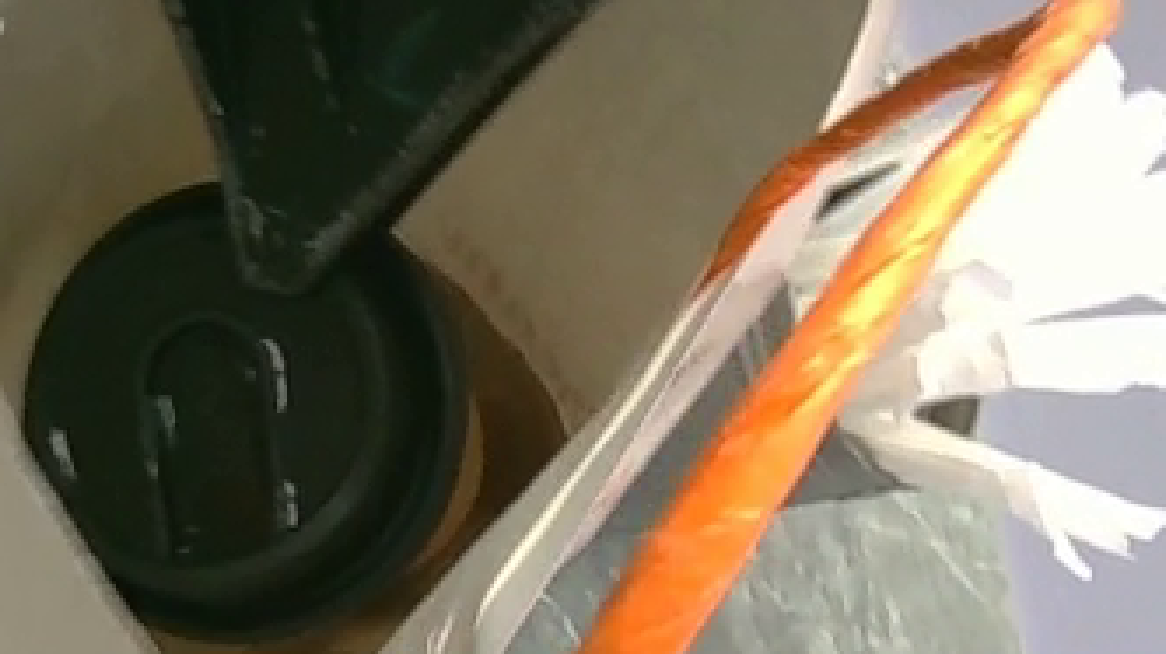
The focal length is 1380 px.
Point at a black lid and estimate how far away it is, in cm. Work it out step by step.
Location: (250, 449)
Edge pixels: (139, 215), (366, 593)
Size in pixels = √((366 − 139)² + (593 − 215)²) = 441 px
Actual size ≈ 7.9 cm
Depth = focal length × actual size / size in pixels = 1380 × 7.9 / 441 = 24.7 cm
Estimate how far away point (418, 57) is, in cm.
20.5
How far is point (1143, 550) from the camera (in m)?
0.691
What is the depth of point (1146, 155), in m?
0.405
